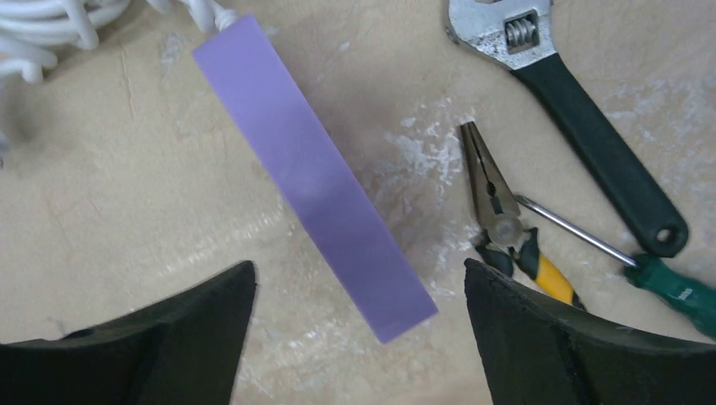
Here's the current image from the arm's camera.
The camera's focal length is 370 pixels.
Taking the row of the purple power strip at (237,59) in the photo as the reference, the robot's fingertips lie below it.
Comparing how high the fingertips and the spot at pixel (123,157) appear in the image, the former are lower.
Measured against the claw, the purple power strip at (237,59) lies left.
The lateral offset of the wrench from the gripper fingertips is 7.0 cm right.
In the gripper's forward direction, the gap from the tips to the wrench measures 10.3 cm.
